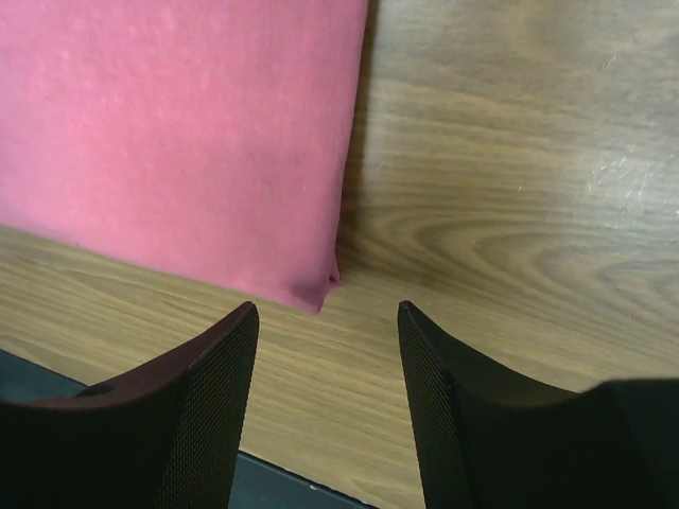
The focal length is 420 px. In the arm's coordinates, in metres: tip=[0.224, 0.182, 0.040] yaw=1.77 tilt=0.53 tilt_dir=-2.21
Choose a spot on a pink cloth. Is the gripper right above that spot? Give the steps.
Pink cloth: at (175, 129)
Going straight down, the gripper lands at: (352, 274)
Error right in the image ≈ -0.067 m
Error up in the image ≈ 0.057 m
Image right, in the arm's axes = (cos(yaw), sin(yaw)) = (cos(1.77), sin(1.77)) = (-0.198, 0.980)
Image up, in the arm's axes = (-sin(yaw), cos(yaw)) = (-0.980, -0.198)
Move = error right × image right + error up × image up = -0.067 × (-0.198, 0.980) + 0.057 × (-0.980, -0.198) = (-0.043, -0.077) m
Target = tip + move = (0.224, 0.182) + (-0.043, -0.077) = (0.181, 0.105) m
Length of the move = √((-0.043)² + (-0.077)²) = 0.088 m
Lined up (within 0.02 m)? 0.088 ≥ 0.02, so no
